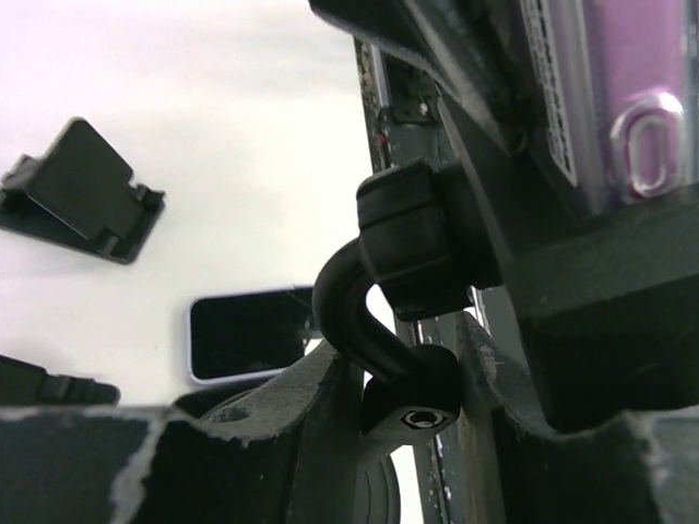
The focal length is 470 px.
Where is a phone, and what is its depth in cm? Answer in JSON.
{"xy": [256, 332], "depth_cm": 39.6}
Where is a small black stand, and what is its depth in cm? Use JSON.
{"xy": [66, 201], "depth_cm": 33.4}
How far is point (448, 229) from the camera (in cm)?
8.9
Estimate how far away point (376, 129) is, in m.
0.521
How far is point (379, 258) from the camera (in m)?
0.089
